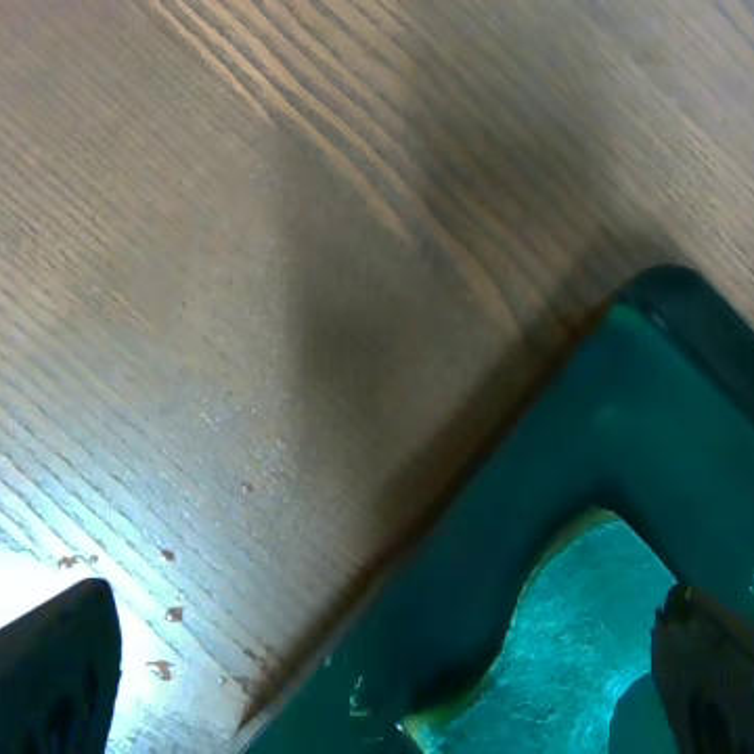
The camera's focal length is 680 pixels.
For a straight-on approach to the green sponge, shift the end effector 2.3 inches to the right and 5.7 inches down.
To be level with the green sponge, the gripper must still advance 4.0 inches.
